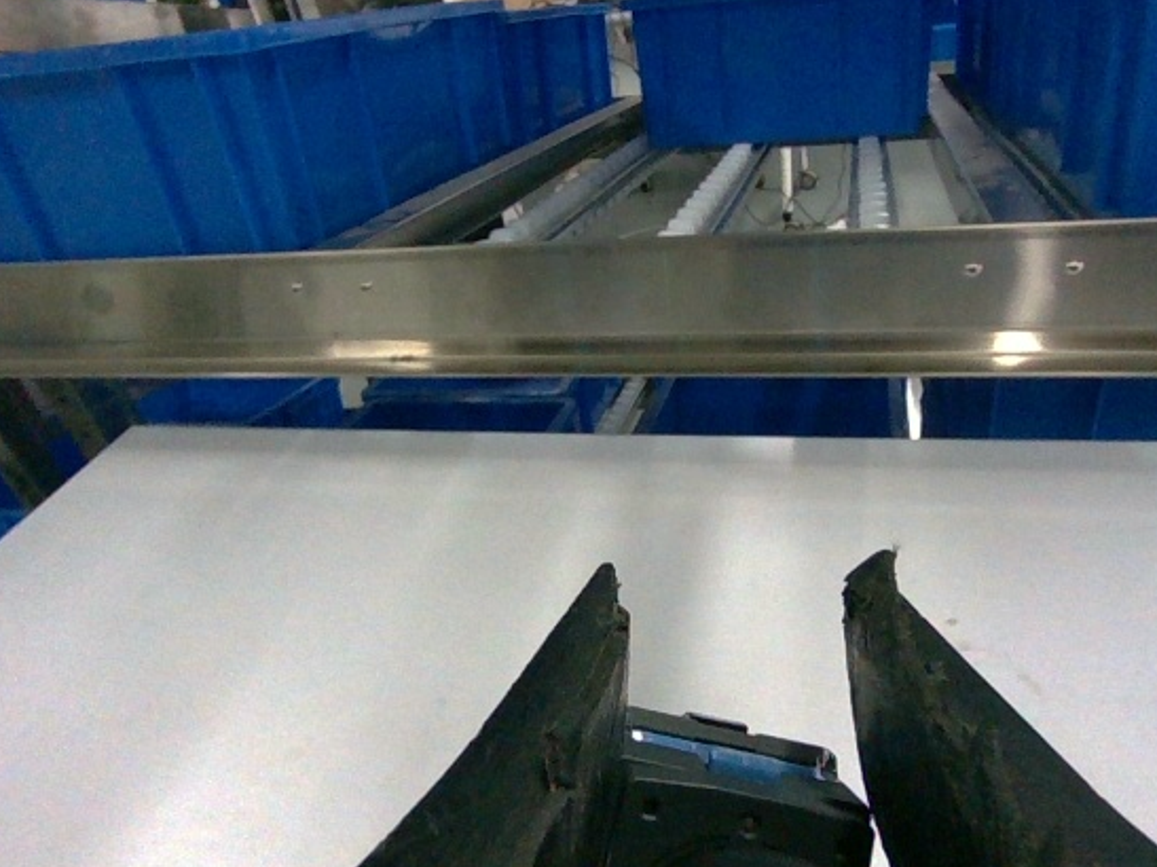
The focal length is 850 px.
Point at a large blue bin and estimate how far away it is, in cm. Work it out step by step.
Pixel: (269, 138)
Edge pixels: (223, 33), (249, 251)
Apparent span = √((249 - 223)² + (251 - 33)²) = 220 px
Real span ≈ 15.0 cm
Distance from the camera = focal length · real span / apparent span = 850 · 15.0 / 220 = 58.0 cm
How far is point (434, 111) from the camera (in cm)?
81.5
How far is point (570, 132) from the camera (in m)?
1.073
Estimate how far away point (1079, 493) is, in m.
0.549
